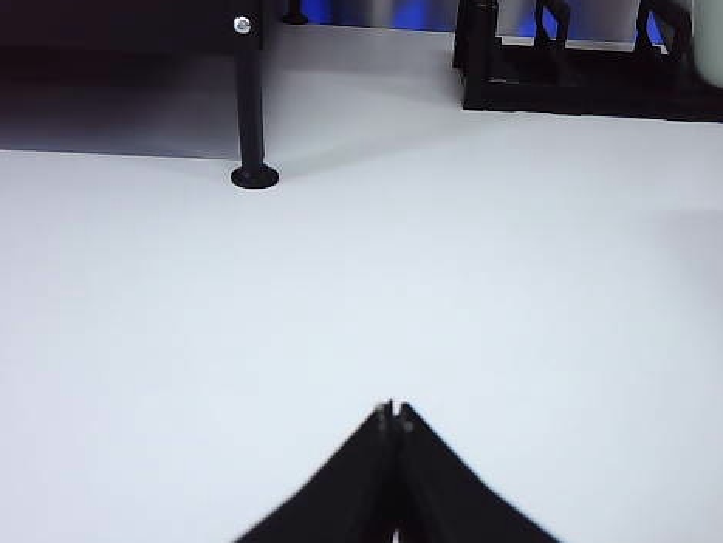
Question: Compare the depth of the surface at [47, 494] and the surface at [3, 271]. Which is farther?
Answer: surface at [3, 271]

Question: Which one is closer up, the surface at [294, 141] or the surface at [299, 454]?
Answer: surface at [299, 454]

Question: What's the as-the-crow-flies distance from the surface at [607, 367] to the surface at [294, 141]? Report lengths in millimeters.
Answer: 272

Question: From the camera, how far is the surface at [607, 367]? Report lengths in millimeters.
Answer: 298

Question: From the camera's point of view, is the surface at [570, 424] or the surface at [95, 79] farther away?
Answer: surface at [95, 79]

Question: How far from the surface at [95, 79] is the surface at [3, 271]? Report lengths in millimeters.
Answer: 265

